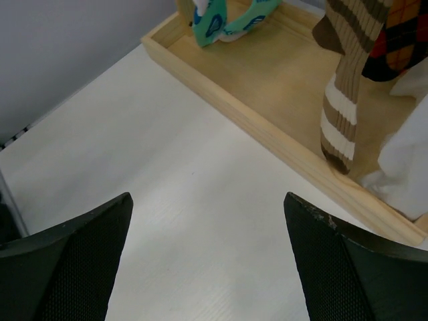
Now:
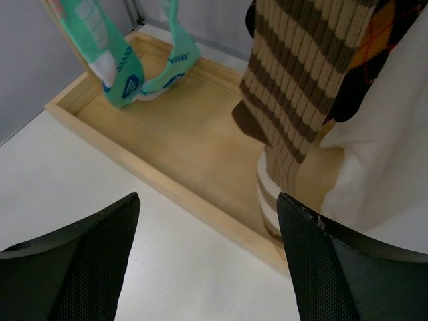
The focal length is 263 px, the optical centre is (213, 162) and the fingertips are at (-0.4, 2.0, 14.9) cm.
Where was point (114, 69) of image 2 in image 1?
[205, 1]
